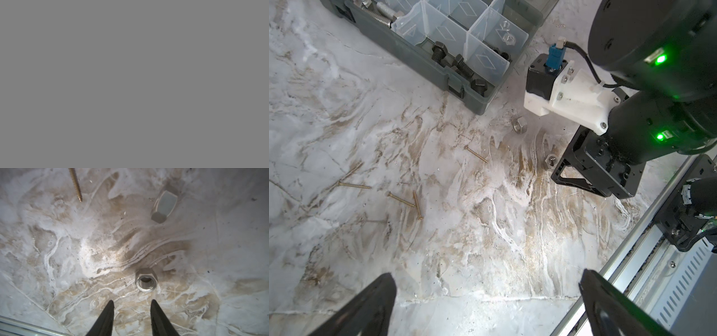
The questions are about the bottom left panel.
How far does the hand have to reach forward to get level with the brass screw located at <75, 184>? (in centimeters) Roughly 4.6 cm.
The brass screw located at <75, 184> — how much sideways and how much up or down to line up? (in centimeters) Left: 5.2 cm and up: 10.1 cm.
